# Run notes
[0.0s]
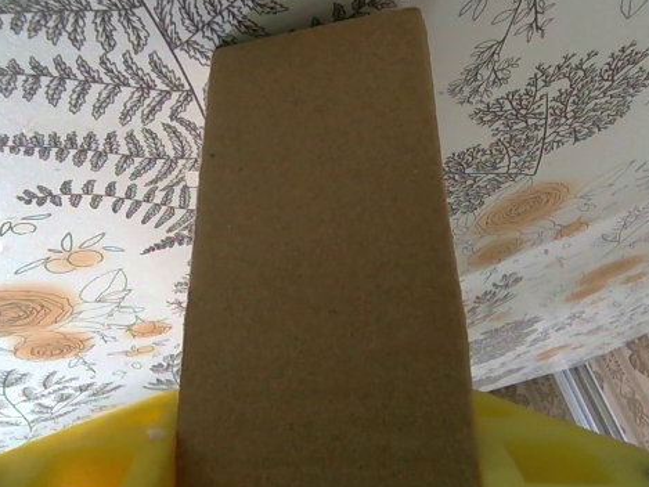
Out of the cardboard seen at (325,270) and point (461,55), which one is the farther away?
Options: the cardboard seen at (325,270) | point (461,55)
point (461,55)

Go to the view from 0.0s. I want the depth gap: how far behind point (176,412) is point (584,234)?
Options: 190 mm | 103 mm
190 mm

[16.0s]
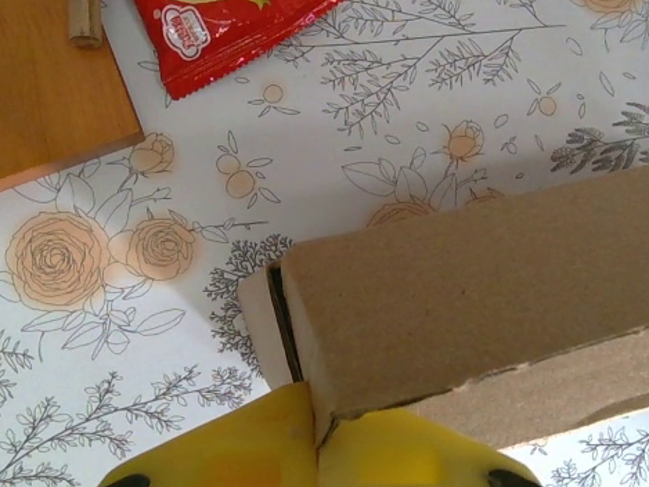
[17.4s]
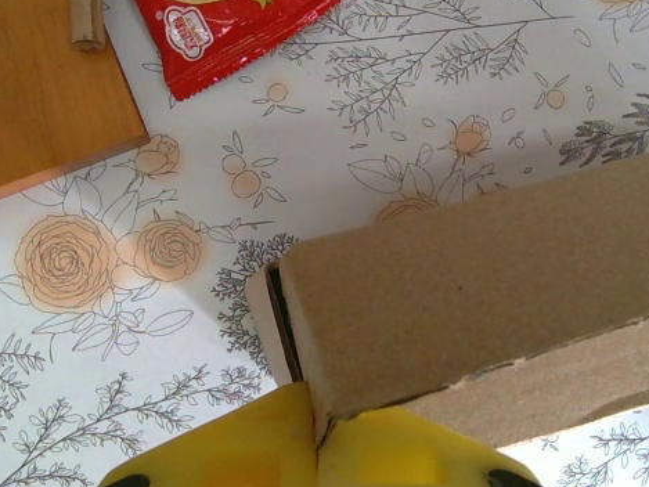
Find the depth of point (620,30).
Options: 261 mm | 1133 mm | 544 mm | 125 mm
261 mm

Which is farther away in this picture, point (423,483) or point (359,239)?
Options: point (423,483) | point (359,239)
point (359,239)

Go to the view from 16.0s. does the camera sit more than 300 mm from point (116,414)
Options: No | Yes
No

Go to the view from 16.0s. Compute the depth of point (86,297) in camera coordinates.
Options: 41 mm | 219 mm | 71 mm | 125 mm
219 mm

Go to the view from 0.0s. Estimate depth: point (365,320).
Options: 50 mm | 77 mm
77 mm

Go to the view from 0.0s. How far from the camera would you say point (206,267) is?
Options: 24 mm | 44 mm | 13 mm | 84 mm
84 mm

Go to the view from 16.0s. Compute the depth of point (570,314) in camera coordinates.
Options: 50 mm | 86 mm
86 mm

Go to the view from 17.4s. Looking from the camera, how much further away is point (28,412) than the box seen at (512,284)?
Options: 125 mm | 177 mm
125 mm

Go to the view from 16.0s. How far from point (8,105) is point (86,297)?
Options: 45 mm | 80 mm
80 mm

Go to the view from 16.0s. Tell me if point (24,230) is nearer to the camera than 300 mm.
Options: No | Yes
Yes

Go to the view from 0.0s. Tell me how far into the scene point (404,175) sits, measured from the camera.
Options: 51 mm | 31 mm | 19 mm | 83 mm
83 mm

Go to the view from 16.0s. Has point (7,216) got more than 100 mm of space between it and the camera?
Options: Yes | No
Yes

